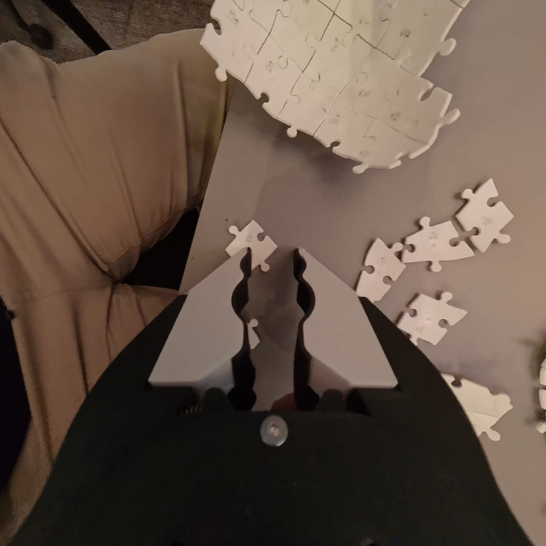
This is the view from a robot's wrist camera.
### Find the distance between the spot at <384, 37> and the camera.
About 11.7 centimeters.

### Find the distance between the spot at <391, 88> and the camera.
About 11.9 centimeters.

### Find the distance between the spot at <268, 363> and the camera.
About 16.0 centimeters.

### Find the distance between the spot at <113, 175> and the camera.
About 23.5 centimeters.

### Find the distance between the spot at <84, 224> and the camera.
About 23.8 centimeters.

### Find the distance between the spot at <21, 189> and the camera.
About 21.1 centimeters.

